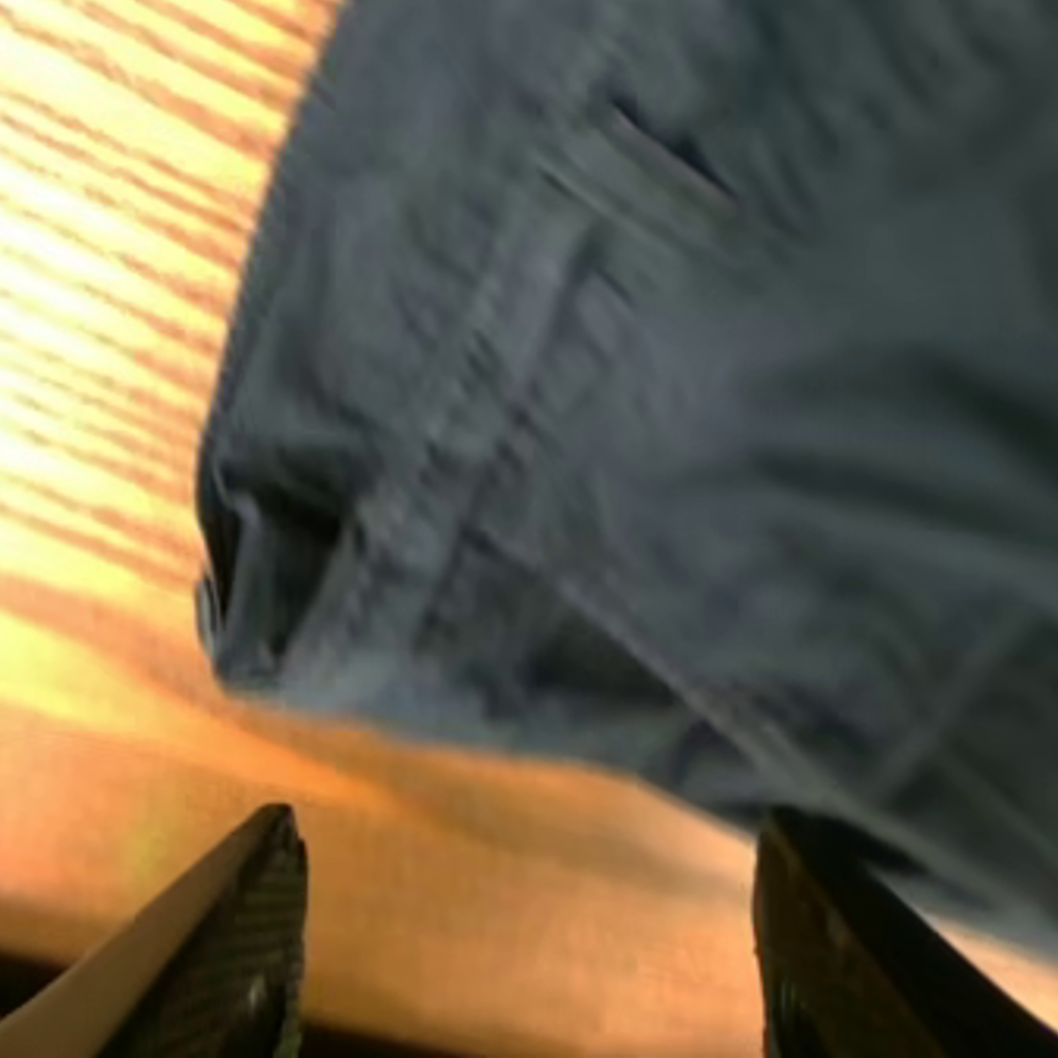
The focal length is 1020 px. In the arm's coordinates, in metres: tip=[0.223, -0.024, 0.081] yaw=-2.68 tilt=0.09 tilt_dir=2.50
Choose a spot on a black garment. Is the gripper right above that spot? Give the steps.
Black garment: pixel (874, 444)
Spot straight below the gripper: (514, 418)
Error right in the image ≈ 0.064 m
Error up in the image ≈ -0.005 m
Image right, in the arm's axes = (cos(yaw), sin(yaw)) = (cos(-2.68), sin(-2.68)) = (-0.895, -0.445)
Image up, in the arm's axes = (-sin(yaw), cos(yaw)) = (0.445, -0.895)
Move = error right × image right + error up × image up = 0.064 × (-0.895, -0.445) + (-0.005) × (0.445, -0.895) = (-0.060, -0.024) m
Goal = tip + move = (0.223, -0.024) + (-0.060, -0.024) = (0.163, -0.048) m
Distance to move = √((-0.060)² + (-0.024)²) = 0.065 m
Lined up (within 0.02 m)? 0.065 ≥ 0.02, so no
